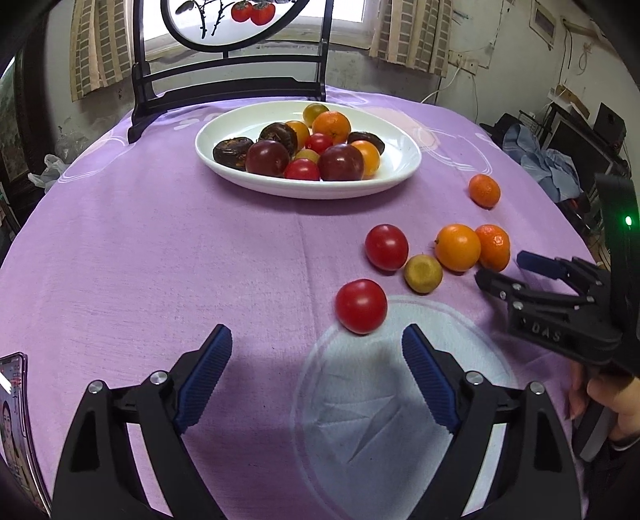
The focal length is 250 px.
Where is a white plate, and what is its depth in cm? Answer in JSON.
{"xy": [401, 157], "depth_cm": 26.1}
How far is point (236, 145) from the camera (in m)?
0.209
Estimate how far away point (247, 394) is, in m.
0.113
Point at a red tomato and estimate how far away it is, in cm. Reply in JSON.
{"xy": [361, 300], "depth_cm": 12.9}
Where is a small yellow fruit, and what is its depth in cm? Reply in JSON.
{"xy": [423, 271], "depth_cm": 15.1}
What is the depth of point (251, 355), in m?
0.127
